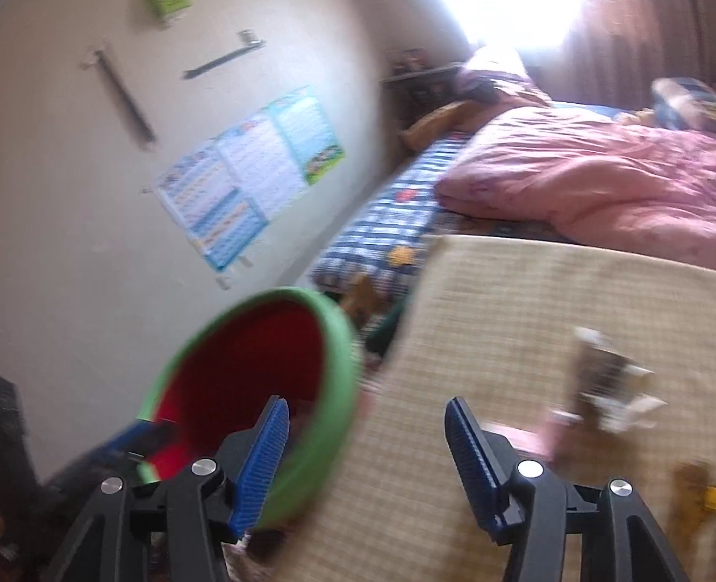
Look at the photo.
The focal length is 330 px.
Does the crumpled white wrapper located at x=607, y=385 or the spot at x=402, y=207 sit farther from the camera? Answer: The spot at x=402, y=207.
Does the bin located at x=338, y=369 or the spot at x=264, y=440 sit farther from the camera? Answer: The bin located at x=338, y=369.
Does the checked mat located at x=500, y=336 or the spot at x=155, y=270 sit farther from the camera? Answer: The spot at x=155, y=270.
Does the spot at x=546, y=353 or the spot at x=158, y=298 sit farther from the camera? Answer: The spot at x=158, y=298.
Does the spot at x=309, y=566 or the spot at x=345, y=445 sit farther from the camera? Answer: The spot at x=345, y=445.
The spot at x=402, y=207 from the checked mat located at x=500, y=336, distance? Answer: 92.4 centimetres.
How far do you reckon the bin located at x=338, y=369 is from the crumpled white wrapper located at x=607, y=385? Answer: 19.3 centimetres.
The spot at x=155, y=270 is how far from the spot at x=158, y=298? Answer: 12.8 centimetres.
